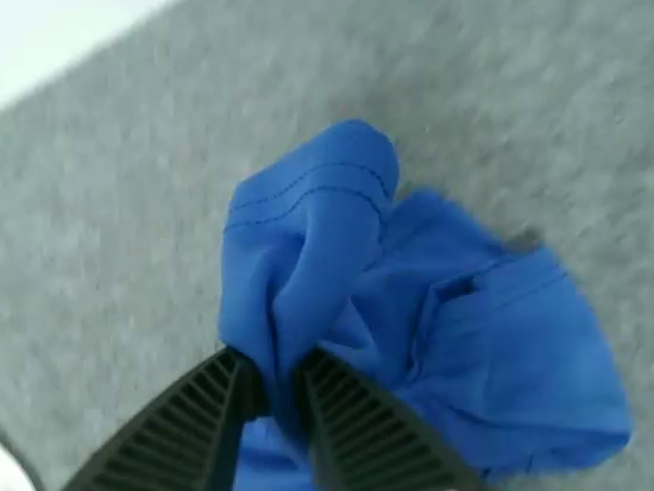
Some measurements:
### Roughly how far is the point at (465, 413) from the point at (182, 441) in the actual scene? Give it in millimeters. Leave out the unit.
186

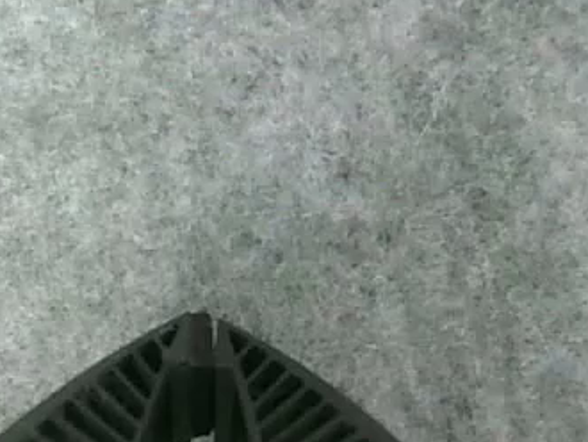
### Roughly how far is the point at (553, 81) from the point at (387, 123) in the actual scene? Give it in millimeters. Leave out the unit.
31

